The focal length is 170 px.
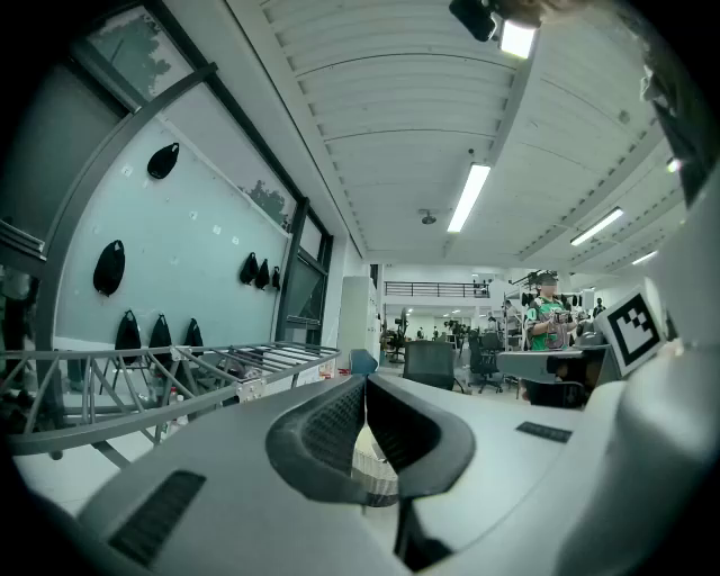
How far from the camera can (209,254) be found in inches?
35.88

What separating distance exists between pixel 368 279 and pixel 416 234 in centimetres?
143.9

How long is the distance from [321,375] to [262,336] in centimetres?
83.3

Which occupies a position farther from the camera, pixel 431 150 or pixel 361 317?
pixel 361 317

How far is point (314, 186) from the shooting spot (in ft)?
5.74

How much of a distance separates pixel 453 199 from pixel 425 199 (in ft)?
1.33

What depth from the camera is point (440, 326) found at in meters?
4.25

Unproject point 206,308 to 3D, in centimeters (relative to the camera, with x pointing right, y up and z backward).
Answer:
(-103.8, -12.3, -90.2)

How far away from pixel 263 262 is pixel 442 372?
6.371 feet

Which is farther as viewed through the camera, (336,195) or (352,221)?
(352,221)

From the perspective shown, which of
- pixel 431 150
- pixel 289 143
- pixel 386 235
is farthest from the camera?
pixel 386 235

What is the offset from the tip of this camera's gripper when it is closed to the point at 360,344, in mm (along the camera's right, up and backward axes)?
(-28, -696, -2168)

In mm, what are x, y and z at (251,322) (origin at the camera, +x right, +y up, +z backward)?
(-953, -276, -1309)

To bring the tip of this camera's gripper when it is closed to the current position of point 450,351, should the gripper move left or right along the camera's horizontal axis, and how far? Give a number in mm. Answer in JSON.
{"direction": "right", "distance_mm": 860}

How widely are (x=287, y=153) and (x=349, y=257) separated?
1.87 metres

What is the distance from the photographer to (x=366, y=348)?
2.31 meters

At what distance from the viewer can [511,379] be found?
7.996 ft

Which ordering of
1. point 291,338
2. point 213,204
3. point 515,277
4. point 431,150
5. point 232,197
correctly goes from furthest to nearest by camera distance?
point 515,277
point 291,338
point 431,150
point 232,197
point 213,204

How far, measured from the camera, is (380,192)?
7.116 feet

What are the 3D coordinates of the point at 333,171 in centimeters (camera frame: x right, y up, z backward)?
(-34.5, 144.8, -181.2)

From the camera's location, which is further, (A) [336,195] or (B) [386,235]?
(B) [386,235]

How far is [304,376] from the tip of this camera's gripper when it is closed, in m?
1.08

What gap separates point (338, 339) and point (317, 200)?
1893 millimetres

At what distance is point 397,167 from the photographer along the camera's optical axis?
5.641ft

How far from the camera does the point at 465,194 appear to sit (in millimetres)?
1538

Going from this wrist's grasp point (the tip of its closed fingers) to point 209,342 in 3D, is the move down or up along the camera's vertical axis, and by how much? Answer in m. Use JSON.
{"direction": "down", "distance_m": 0.305}

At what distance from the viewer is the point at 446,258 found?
3.59m
